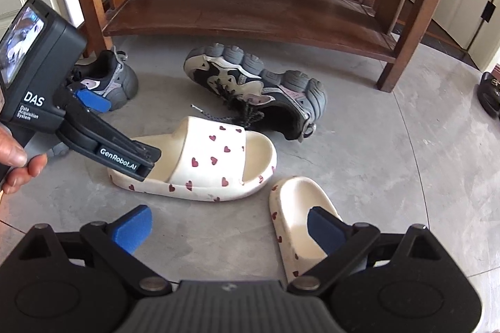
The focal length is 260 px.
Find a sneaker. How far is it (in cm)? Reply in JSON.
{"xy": [288, 102], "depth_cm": 38.4}
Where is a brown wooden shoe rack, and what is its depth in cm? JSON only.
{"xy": [209, 5], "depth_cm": 52.6}
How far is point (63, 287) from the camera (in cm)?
4.8
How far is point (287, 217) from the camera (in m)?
0.330
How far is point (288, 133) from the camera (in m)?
0.424
